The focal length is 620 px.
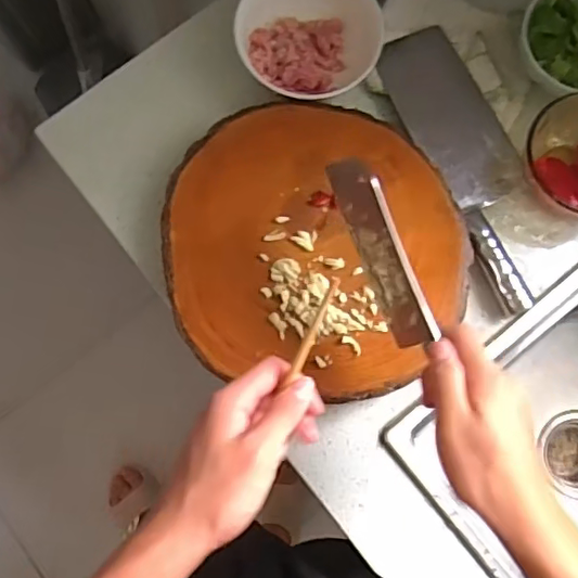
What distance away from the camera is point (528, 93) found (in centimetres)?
67.2

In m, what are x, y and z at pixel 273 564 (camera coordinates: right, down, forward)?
(-0.014, 0.243, 0.553)

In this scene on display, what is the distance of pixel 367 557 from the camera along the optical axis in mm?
601

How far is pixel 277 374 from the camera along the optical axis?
43.1 cm

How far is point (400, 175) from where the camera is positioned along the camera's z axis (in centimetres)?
60.6

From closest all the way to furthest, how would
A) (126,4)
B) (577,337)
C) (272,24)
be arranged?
(272,24), (577,337), (126,4)

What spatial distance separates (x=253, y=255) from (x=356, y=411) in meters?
0.183

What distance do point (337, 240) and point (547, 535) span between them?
0.308 meters

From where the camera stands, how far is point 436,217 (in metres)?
0.603

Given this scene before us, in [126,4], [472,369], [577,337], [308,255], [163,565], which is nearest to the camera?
[163,565]

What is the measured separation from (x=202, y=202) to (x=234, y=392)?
254mm

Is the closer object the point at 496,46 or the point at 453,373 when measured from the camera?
the point at 453,373

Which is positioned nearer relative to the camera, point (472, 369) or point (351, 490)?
point (472, 369)

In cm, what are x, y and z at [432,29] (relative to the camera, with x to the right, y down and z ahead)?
(15.6, -28.3, 67.8)

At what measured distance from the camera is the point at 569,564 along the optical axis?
1.266ft

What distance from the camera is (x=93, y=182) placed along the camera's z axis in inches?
25.81

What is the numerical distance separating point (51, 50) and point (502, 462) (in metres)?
1.410

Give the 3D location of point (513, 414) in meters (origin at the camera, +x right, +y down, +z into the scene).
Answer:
(0.148, 0.083, 0.416)

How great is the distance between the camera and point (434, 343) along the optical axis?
0.454m

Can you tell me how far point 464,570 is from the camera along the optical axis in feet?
1.936

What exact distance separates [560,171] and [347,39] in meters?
0.263

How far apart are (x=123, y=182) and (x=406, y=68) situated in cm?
33.1

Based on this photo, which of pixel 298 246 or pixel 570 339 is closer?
pixel 298 246
